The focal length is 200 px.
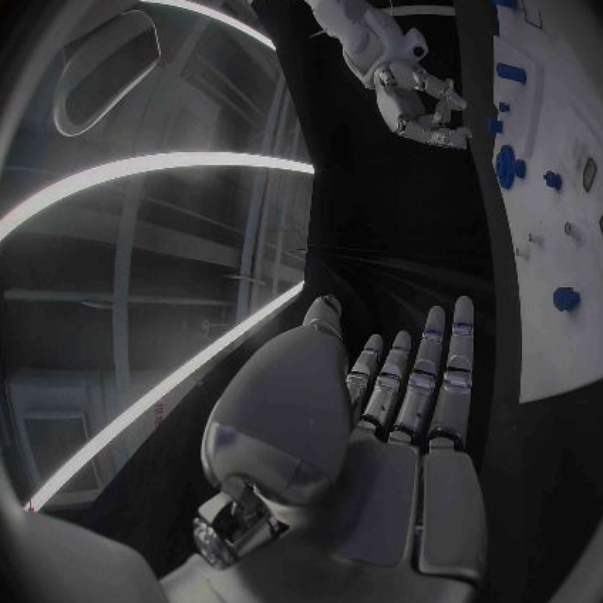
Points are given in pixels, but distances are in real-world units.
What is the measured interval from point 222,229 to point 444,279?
2440mm

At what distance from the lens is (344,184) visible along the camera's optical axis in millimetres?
1416

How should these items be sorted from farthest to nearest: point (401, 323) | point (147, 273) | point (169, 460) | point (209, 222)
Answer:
1. point (209, 222)
2. point (147, 273)
3. point (401, 323)
4. point (169, 460)

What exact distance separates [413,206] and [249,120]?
2.39 m

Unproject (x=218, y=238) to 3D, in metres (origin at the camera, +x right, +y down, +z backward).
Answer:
(-1.070, -0.652, -2.355)

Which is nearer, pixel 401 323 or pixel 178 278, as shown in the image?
pixel 401 323

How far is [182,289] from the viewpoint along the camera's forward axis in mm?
2019

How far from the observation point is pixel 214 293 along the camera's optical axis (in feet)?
7.73

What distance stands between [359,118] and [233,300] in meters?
2.24

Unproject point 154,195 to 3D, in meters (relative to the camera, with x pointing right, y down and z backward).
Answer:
(-1.562, -0.900, -1.637)

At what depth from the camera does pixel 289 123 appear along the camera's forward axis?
2.65 meters

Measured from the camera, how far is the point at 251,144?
2.34 meters

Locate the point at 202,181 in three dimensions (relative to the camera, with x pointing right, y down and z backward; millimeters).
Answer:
(-1216, -1172, -2071)

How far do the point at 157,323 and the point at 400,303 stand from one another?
2385 mm

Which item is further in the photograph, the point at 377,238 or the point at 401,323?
the point at 377,238

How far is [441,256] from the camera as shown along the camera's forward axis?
952 millimetres

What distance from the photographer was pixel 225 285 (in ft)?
8.14

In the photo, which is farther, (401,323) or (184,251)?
(184,251)

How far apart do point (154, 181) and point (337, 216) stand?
1.92 metres

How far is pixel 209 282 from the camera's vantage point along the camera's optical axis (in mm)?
2294

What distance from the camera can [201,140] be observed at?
176.4cm

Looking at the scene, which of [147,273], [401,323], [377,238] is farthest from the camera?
[147,273]

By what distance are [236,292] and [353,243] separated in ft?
6.00
